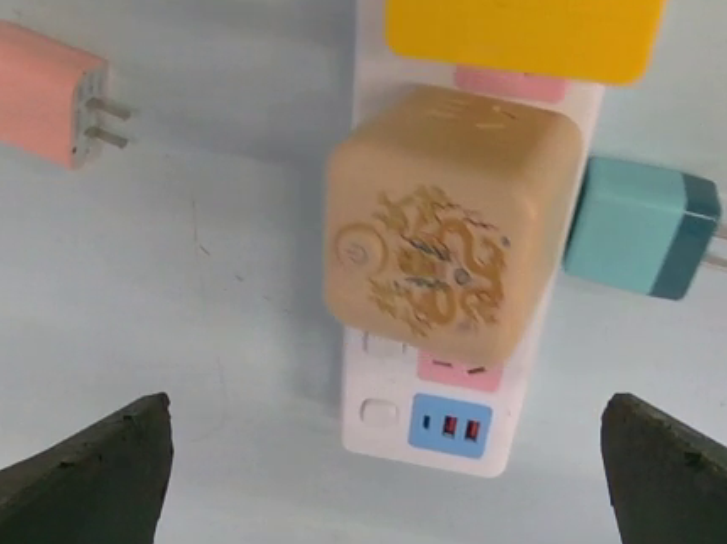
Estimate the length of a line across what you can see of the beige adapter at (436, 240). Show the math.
Physical size ≈ 7.3 cm
Opposite edges: (414, 345), (469, 94)
Apparent size = √((469 − 414)² + (345 − 94)²) = 257 px
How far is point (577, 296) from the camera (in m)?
0.303
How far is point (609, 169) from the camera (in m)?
0.255
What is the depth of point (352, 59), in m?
0.259
